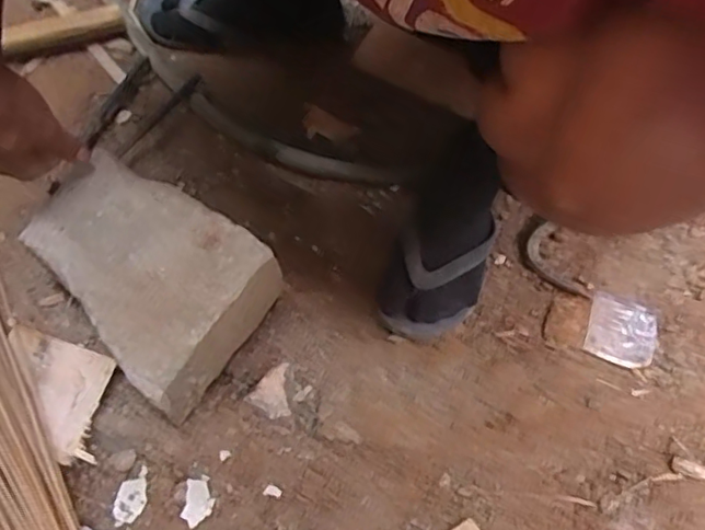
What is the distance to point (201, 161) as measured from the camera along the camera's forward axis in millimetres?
761

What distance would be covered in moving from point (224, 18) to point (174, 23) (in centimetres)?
6.4

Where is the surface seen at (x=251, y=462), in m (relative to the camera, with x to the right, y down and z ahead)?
(-0.095, 0.185, 0.597)

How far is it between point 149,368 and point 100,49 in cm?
48.4

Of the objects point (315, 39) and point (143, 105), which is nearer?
point (143, 105)

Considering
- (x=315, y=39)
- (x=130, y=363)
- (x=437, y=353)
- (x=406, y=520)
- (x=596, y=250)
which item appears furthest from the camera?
(x=315, y=39)

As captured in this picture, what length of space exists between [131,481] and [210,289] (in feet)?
0.669

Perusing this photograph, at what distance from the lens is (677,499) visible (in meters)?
0.610

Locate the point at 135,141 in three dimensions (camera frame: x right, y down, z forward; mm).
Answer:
(-256, -145, 750)

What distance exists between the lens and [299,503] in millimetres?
581

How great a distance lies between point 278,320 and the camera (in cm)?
66.0

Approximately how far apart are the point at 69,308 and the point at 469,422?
425 mm

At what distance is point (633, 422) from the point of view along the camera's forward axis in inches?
25.27

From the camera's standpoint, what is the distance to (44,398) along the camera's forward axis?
59.9 cm

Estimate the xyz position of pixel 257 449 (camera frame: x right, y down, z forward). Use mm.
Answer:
(-89, 174, 601)

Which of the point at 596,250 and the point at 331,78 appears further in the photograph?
the point at 331,78

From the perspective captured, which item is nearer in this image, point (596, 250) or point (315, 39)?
point (596, 250)

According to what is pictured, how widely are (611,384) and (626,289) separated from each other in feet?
0.378

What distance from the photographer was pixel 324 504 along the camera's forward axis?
1.910ft

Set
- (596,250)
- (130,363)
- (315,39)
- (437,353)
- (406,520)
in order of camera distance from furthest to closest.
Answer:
(315,39), (596,250), (437,353), (406,520), (130,363)

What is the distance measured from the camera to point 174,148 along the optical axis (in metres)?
0.759

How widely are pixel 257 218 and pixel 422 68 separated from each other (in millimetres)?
287

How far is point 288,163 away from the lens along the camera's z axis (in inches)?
29.89
